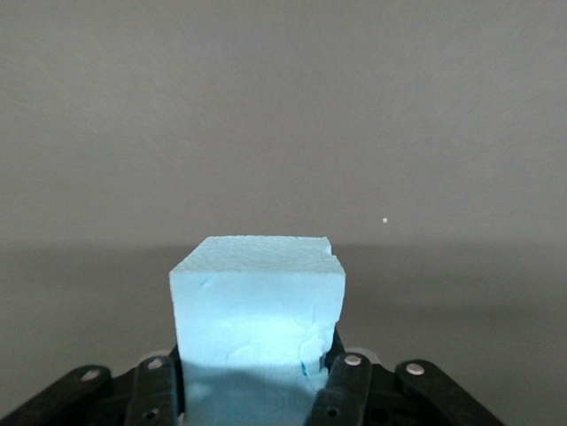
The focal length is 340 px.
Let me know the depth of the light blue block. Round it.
Approximately 11 centimetres
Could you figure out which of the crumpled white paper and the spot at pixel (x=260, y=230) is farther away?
The camera can't see the crumpled white paper from here.
